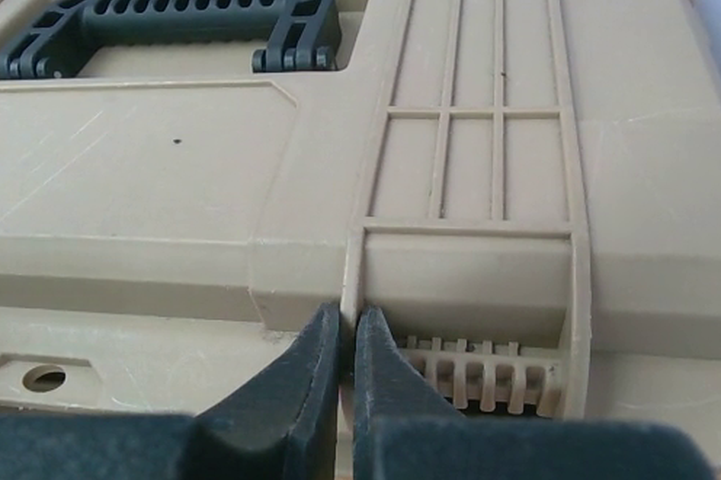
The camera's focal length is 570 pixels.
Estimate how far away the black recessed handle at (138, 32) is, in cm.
25.8
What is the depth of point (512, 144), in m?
0.166
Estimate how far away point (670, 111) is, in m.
0.168
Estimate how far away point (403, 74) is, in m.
0.193
